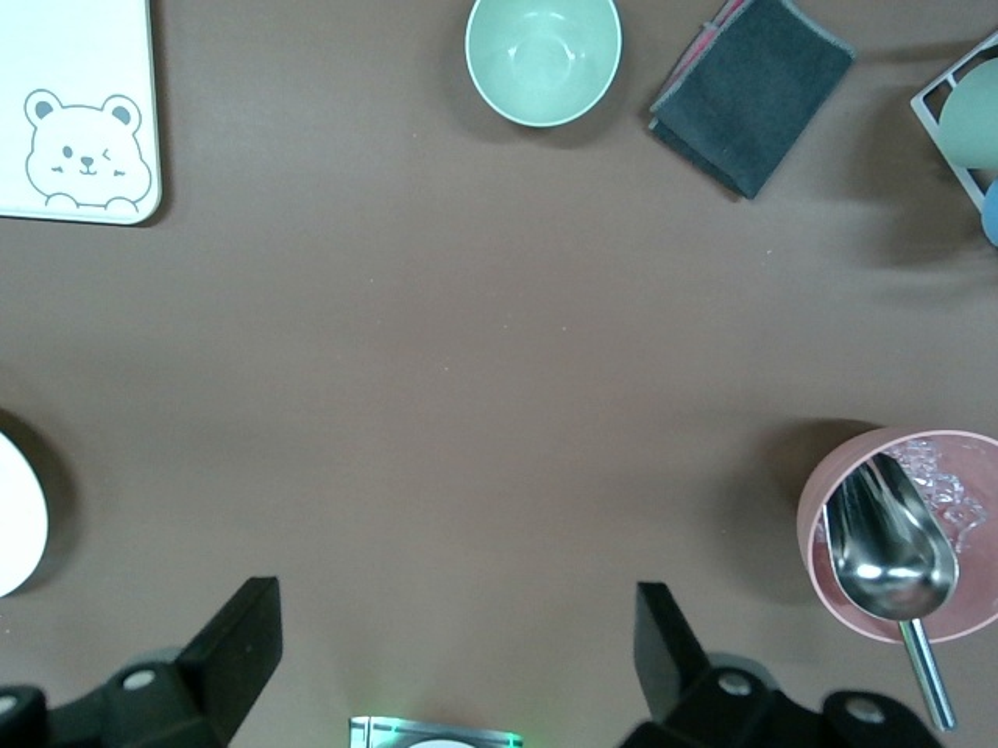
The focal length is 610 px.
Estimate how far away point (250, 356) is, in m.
0.581
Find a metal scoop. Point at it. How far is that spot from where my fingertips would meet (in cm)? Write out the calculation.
Where the fingertips would meet: at (463, 596), depth ~ 16.4 cm
Metal scoop: at (895, 568), depth ~ 52.2 cm
Forward = object depth - fingertip depth = 52.2 - 16.4 = 35.8 cm
Right of the fingertips ~ 35.4 cm
Down from the fingertips ~ 10.8 cm
Distance = sqrt(forward**2 + right**2 + down**2) = sqrt(35.8**2 + 35.4**2 + 10.8**2) = 51.5 cm
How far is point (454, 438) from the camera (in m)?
0.592
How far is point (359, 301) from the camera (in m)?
0.565
